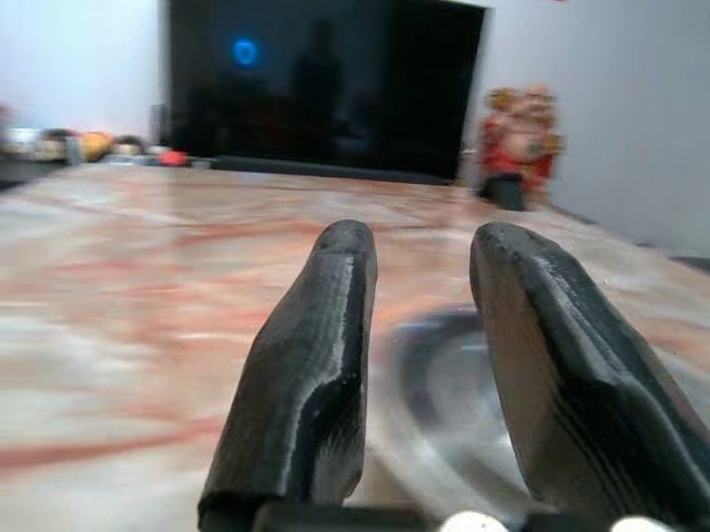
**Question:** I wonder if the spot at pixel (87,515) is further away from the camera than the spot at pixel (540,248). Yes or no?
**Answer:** yes

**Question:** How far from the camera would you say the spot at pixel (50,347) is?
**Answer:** 0.264 m from the camera.

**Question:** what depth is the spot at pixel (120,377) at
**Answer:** It's 0.244 m away.

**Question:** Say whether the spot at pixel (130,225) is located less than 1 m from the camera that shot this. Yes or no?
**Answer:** yes

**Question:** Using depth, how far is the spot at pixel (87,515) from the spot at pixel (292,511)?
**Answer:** It comes to 0.141 m.

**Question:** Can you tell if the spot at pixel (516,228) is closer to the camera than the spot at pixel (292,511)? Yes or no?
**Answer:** no

